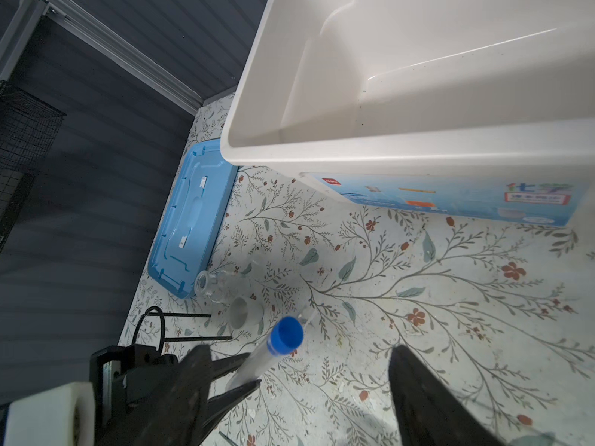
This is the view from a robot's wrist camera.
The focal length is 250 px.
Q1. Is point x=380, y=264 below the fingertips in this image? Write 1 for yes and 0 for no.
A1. 0.

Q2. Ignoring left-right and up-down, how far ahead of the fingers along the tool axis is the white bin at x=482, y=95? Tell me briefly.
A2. Roughly 23.2 cm.

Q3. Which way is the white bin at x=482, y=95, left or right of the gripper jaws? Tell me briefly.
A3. That's right.

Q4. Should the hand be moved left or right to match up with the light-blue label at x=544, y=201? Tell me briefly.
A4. It's right for the light-blue label at x=544, y=201.

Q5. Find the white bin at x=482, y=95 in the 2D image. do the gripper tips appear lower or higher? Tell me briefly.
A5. The gripper tips are lower in the 2D image.

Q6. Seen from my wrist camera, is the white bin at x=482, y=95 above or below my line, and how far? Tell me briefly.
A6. 7.4 cm up.

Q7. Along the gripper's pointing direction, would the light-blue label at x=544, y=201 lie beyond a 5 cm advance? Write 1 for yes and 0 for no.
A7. 1

